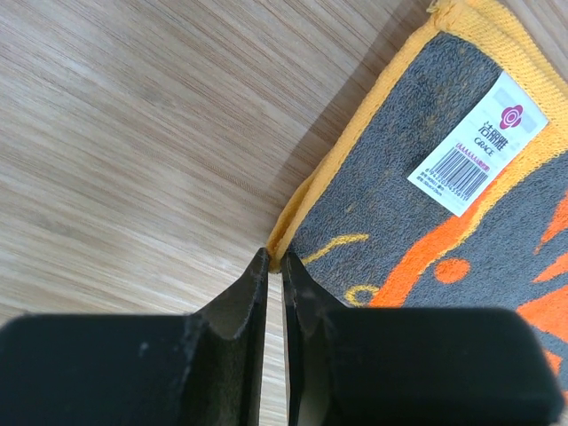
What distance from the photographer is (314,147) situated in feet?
0.445

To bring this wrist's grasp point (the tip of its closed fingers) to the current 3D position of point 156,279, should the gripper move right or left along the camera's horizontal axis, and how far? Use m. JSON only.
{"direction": "left", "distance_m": 0.056}

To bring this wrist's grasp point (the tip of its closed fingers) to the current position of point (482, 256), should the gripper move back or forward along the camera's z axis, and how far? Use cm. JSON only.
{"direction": "forward", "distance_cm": 2.1}

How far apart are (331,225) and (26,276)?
0.439 feet

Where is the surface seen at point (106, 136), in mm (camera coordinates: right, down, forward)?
(-63, -28, 122)

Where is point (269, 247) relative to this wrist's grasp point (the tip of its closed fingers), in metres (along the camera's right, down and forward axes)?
(-0.003, -0.004, 0.003)

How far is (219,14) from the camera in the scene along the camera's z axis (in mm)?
107

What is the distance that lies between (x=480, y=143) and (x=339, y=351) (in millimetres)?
128

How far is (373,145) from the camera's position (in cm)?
13.1

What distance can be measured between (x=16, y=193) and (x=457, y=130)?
168 millimetres

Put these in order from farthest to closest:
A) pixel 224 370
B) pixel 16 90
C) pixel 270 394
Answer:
pixel 270 394 → pixel 16 90 → pixel 224 370

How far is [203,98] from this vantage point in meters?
0.120

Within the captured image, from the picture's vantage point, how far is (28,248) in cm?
14.3

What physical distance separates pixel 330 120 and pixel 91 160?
8.9 centimetres

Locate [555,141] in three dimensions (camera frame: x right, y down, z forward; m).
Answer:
(0.109, -0.030, 0.139)

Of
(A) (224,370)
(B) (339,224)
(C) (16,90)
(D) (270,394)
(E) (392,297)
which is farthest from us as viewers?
(D) (270,394)

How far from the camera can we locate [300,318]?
7.8 cm

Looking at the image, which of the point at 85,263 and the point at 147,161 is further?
the point at 85,263

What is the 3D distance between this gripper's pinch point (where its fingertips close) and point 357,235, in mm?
36

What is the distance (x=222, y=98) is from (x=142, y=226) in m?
0.063

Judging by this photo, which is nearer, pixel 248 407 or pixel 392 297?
pixel 248 407

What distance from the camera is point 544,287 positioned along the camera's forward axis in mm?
190

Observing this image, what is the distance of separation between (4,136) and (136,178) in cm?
4.4

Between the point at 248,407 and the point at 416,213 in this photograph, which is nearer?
the point at 248,407

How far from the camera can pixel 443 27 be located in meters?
0.115

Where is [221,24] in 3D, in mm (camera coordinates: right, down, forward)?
(-20, -60, 109)

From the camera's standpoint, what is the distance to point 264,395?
0.225 meters
